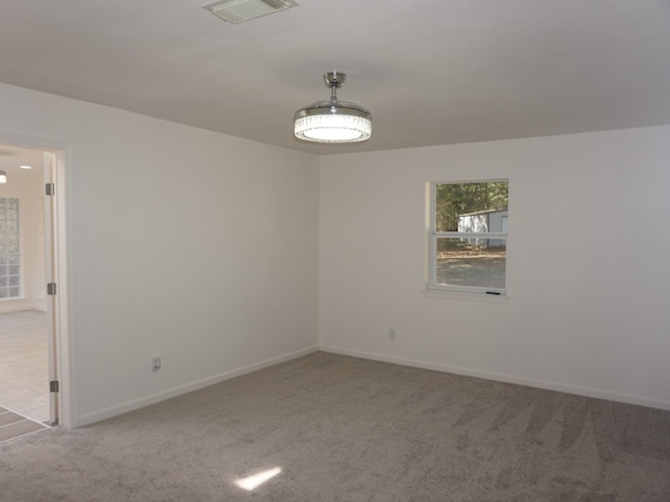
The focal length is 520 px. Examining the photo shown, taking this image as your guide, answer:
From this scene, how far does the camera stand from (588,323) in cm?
456

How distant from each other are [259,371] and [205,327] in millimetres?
848

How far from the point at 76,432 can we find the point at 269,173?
9.70 ft

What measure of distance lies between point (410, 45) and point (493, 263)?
10.3 ft

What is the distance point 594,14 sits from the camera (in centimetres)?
210

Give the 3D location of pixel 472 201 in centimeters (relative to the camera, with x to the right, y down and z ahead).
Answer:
(138, -50, 524)

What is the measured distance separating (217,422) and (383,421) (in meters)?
1.23

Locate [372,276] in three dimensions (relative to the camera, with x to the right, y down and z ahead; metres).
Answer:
(0.41, 0.28, 5.74)

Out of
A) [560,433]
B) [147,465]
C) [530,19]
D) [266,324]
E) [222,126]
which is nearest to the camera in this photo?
[530,19]

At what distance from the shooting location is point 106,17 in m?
2.14

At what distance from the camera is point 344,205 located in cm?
590

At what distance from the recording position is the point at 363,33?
90.9 inches

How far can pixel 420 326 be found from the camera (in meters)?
5.44

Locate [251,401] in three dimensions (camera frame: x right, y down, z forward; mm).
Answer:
(-692, 1251, 4263)

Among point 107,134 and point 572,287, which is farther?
point 572,287

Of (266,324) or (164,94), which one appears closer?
(164,94)

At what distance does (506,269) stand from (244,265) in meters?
2.53

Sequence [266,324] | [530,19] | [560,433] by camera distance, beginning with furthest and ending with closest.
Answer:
[266,324]
[560,433]
[530,19]

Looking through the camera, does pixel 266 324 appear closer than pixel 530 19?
No

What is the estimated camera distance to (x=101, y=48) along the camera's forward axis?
2.51 meters

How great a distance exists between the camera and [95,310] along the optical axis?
3752mm

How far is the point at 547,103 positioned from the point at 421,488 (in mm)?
2600

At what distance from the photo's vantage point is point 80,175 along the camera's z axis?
3.62m
